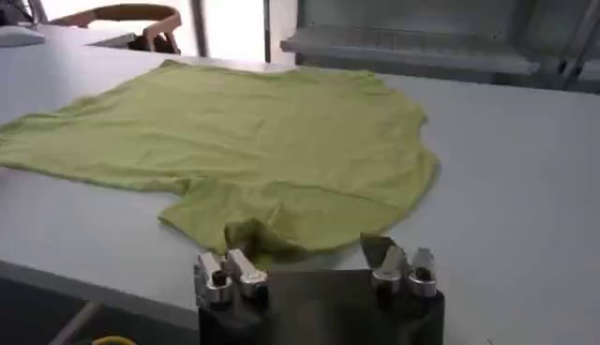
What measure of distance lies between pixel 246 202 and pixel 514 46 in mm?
1405

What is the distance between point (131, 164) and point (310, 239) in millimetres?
219

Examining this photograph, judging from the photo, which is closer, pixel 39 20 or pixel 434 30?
pixel 434 30

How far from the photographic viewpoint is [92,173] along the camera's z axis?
322mm

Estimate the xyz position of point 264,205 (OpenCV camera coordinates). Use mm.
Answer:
(-35, 24, 281)

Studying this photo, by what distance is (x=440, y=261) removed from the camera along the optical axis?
24.5 centimetres

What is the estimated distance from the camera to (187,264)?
0.770ft

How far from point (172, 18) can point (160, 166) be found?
1599mm

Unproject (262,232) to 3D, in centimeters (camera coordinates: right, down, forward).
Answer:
(-3.1, 4.1, 23.9)

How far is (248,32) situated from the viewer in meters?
1.793

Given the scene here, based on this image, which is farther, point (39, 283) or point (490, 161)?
point (490, 161)

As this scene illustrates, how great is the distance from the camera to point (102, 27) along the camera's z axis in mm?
1828

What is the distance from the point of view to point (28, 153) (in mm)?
350

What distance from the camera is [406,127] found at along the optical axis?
429mm

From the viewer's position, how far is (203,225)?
0.865 feet

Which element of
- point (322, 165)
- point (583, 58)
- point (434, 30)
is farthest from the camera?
point (434, 30)

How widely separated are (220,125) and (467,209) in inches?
12.51

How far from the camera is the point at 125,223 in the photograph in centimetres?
26.8

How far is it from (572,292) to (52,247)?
397 millimetres

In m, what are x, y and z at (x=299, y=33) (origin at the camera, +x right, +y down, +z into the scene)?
(-0.018, -0.621, 1.324)

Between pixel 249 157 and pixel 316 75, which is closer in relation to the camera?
pixel 249 157

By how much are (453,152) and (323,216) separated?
21.2 cm

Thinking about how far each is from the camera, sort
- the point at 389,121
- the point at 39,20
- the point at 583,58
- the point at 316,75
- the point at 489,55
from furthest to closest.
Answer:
the point at 39,20
the point at 489,55
the point at 583,58
the point at 316,75
the point at 389,121
